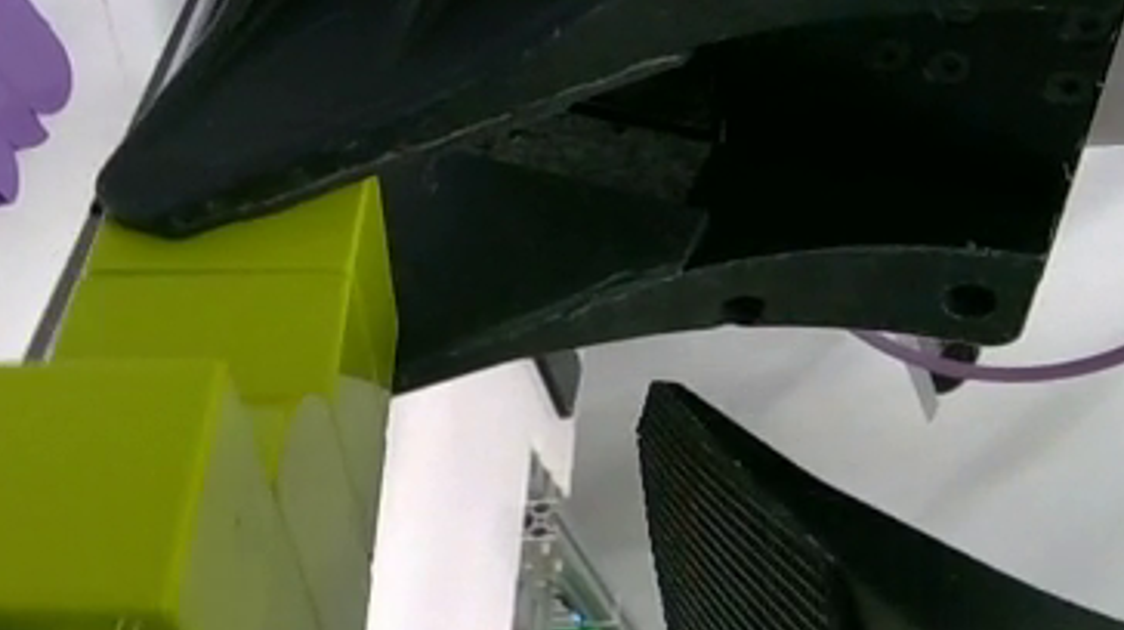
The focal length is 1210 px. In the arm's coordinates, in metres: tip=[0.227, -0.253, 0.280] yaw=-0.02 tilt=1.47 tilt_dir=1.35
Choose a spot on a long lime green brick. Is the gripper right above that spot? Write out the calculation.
Long lime green brick: at (63, 591)
Where the gripper would land: (349, 395)
Offset right in the image ~ -0.067 m
Offset up in the image ~ -0.037 m
Image right, in the arm's axes = (cos(yaw), sin(yaw)) = (cos(-0.02), sin(-0.02)) = (1.000, -0.020)
Image up, in the arm's axes = (-sin(yaw), cos(yaw)) = (0.020, 1.000)
Move = offset right * image right + offset up * image up = -0.067 * (1.000, -0.020) + (-0.037) * (0.020, 1.000) = (-0.068, -0.036) m
Target = tip + move = (0.227, -0.253) + (-0.068, -0.036) = (0.159, -0.289) m
Distance to move = sqrt((-0.068)**2 + (-0.036)**2) = 0.077 m
Lined up (within 0.02 m)? 0.077 >= 0.02, so no
